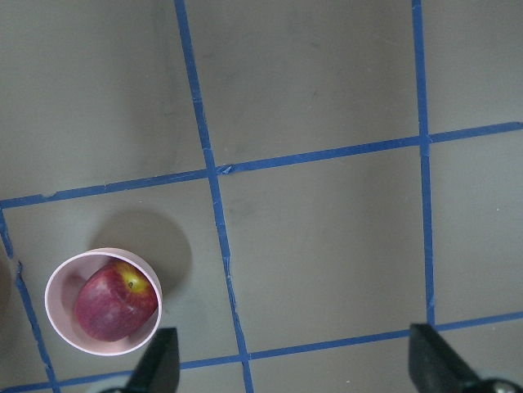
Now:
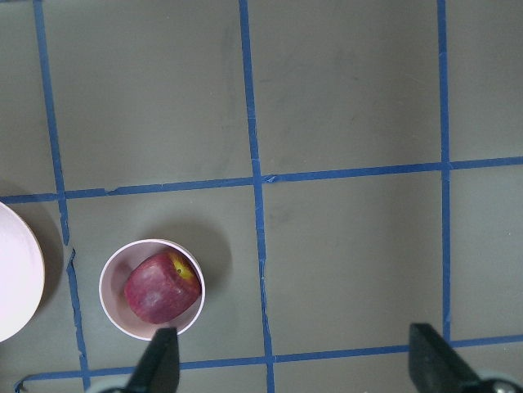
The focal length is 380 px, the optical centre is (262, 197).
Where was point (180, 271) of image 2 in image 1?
[131, 284]
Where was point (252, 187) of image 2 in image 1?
[206, 180]
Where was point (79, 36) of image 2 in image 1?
out of view
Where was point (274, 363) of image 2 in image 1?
[250, 361]
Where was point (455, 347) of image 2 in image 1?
[442, 332]
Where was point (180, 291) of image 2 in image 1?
[132, 309]
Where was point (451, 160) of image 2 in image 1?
[430, 132]
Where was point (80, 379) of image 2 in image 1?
[50, 389]
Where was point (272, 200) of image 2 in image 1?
[231, 192]
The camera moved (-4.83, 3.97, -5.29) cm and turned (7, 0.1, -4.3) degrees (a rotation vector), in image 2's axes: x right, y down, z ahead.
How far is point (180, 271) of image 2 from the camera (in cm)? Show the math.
In image 1: (131, 284)
Lens distortion: small
With the camera's turn undone = (131, 284) rotated by (-7, -0.1, 4.3) degrees = (118, 324)
Disparity in x = 118 - 180 = -62 px
Pixels from centre = 118 - 262 = -144 px
Depth = (focal length * move right - pixels from centre * move ahead) / disparity = (380 * (-4.83) - (-144) * (-5.29)) / (-62) = (-1835.4 - 761.76) / (-62) = -2597.16 / (-62) = 41.9 cm
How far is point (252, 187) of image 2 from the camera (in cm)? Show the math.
In image 1: (206, 180)
Lens distortion: small
With the camera's turn undone = (206, 180) rotated by (-7, -0.1, 4.3) degrees = (205, 222)
Disparity in x = 205 - 252 = -47 px
Pixels from centre = 205 - 262 = -57 px
Depth = (focal length * move right - pixels from centre * move ahead) / disparity = (380 * (-4.83) - (-57) * (-5.29)) / (-47) = (-1835.4 - 301.53) / (-47) = -2136.93 / (-47) = 45.5 cm
